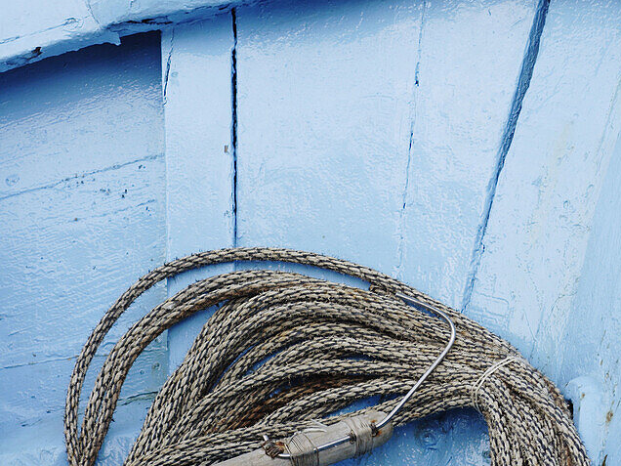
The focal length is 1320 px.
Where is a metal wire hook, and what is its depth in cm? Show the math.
Position in the image: (405, 398)
Edges: (280, 458), (452, 322)
Span in the image = sqrt((452 - 280)^2 + (458 - 322)^2) = 219 px
True span: about 15.6 cm
Distance from the camera = focal length * true span / span in the image = 1320 * 15.6 / 219 = 94.0 cm
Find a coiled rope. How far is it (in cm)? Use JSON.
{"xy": [327, 373], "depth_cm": 97.5}
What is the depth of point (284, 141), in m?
1.000
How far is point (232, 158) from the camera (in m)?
1.007
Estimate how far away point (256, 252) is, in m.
0.998
